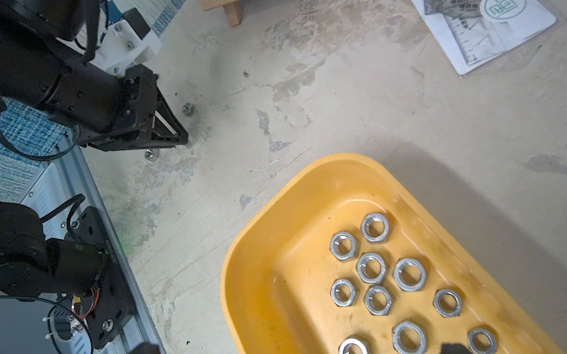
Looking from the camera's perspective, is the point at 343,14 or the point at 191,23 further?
the point at 191,23

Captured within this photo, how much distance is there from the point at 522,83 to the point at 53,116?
0.40m

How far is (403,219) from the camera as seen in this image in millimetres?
243

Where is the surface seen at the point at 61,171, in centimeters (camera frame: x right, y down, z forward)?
(-41.6, -0.8, 58.1)

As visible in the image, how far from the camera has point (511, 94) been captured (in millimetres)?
242

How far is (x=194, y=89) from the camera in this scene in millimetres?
460

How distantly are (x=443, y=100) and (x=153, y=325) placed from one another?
39.3 cm

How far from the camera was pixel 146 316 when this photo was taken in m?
0.36

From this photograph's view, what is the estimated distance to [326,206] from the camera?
0.28 m

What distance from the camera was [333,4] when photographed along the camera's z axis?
0.38m

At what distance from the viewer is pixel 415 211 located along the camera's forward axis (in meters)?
0.19

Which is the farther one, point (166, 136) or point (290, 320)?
point (166, 136)

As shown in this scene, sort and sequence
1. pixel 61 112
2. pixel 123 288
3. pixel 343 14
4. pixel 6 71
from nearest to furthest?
pixel 6 71 < pixel 61 112 < pixel 343 14 < pixel 123 288

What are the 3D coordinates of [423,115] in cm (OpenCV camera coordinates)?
(13.2, -5.3, 27.3)

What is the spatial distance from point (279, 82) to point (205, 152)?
0.13m

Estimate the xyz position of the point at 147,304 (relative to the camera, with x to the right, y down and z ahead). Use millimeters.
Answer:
(-168, 149, 370)

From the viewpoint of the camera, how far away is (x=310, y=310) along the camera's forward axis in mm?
264

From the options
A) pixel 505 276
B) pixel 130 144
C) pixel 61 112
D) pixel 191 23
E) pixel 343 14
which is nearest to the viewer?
pixel 505 276

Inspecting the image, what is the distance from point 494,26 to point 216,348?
393 millimetres

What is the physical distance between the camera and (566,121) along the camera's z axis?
21.6 cm

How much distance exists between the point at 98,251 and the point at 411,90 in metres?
0.44

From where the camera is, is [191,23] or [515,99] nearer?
[515,99]

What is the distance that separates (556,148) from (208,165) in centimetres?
35.3
